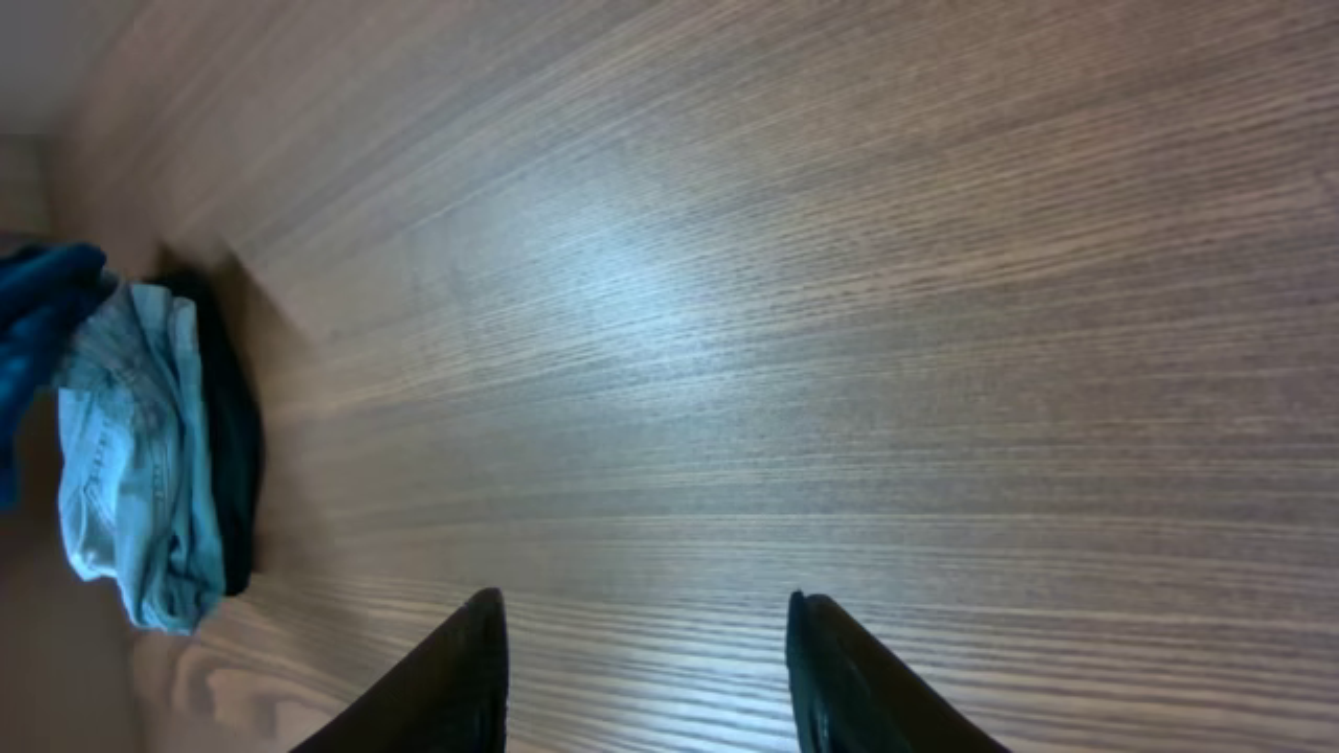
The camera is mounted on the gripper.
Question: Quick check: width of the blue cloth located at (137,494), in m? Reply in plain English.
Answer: The width across the blue cloth located at (137,494) works out to 0.113 metres.

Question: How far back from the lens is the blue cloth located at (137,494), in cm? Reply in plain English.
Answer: The z-distance from the camera to the blue cloth located at (137,494) is 50.5 centimetres.

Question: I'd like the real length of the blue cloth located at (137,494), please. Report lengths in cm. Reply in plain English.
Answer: Taking its longest dimension, the blue cloth located at (137,494) measures about 25.8 centimetres.

